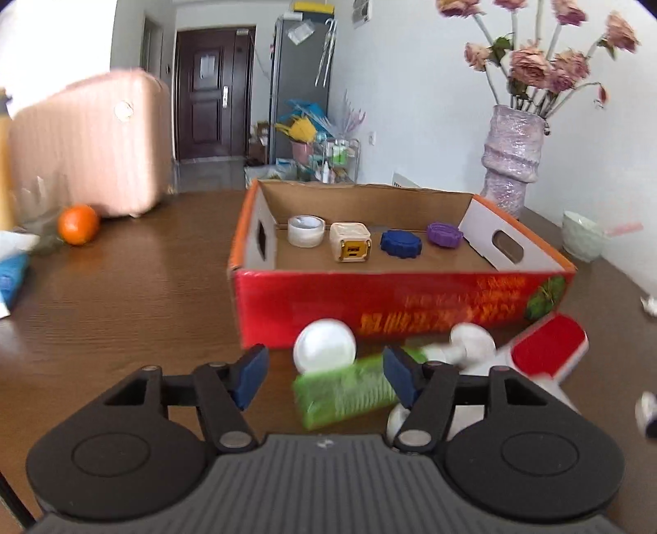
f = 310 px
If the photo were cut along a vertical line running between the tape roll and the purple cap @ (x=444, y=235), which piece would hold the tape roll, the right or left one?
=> left
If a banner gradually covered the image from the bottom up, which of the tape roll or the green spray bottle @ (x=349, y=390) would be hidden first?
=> the green spray bottle
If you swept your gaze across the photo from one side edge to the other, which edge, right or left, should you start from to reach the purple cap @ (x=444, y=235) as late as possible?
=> left
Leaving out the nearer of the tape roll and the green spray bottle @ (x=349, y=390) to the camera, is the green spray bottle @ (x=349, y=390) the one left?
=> no
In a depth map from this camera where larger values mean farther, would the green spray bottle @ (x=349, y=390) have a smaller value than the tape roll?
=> yes
